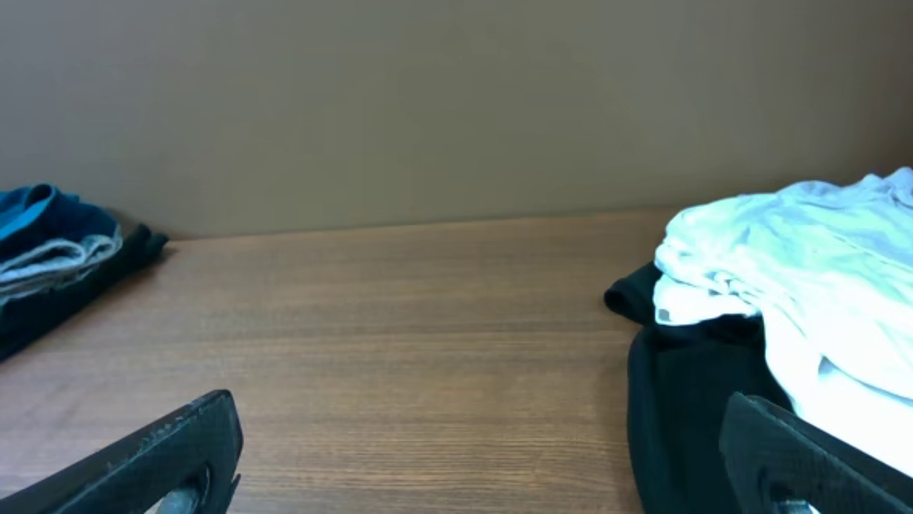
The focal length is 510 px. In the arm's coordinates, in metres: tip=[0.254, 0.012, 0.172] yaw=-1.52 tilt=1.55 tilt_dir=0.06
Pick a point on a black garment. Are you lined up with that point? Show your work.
Black garment: pixel (694, 364)
Going straight down, the gripper lands: below the image
Gap right in the image: about 0.117 m
Gap up in the image: about 0.192 m
Image right, in the arm's axes = (cos(yaw), sin(yaw)) = (cos(-1.52), sin(-1.52)) = (0.051, -0.999)
Image up, in the arm's axes = (-sin(yaw), cos(yaw)) = (0.999, 0.051)
Move = gap right * image right + gap up * image up = 0.117 * (0.051, -0.999) + 0.192 * (0.999, 0.051) = (0.198, -0.107) m
New position = tip + move = (0.254, 0.012) + (0.198, -0.107) = (0.452, -0.095) m
Length of the move = sqrt(0.198^2 + (-0.107)^2) = 0.225 m
Lined up (within 0.02 m)? 0.225 >= 0.02, so no
